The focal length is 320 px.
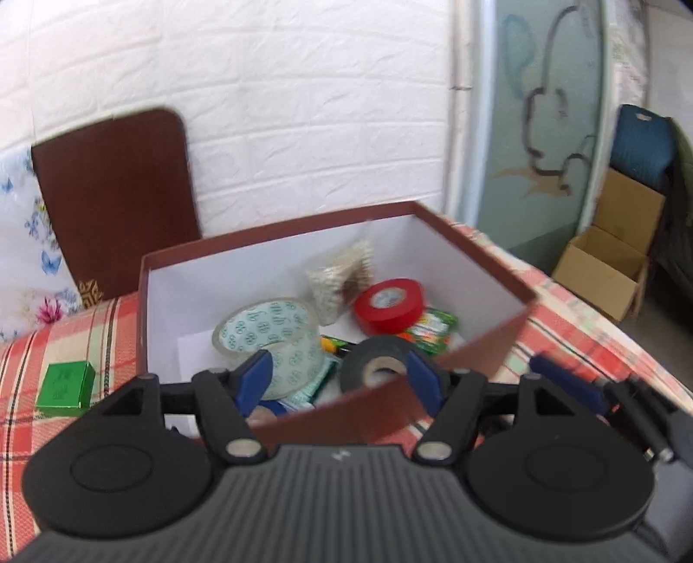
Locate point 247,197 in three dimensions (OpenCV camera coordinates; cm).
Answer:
(-13.4, -12.1, 44.9)

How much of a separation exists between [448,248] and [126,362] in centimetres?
35.8

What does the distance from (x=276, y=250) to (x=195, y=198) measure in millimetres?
191

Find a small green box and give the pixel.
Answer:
(65, 383)

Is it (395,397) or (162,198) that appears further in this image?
(162,198)

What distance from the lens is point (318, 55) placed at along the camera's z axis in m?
0.385

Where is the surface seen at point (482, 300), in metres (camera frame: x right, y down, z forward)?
(0.133, 0.019, 0.278)

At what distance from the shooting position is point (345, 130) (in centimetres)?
47.2

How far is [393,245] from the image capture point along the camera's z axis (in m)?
0.367

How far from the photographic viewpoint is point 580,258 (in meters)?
0.872

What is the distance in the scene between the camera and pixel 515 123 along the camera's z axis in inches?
24.47

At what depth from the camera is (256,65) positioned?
35.5 centimetres

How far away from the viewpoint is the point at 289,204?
49.1cm

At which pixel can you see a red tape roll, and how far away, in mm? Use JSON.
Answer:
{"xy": [389, 305], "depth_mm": 316}

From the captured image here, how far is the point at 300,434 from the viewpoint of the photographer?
6.25 inches

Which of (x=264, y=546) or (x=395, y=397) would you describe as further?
(x=395, y=397)

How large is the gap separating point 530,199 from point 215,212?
838 mm

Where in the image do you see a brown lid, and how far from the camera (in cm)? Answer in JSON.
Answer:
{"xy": [113, 195], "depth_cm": 32.3}

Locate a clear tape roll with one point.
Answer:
(269, 334)

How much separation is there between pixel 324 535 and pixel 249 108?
0.456 metres

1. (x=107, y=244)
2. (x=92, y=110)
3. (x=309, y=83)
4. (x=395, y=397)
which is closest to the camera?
(x=395, y=397)

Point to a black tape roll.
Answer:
(376, 368)
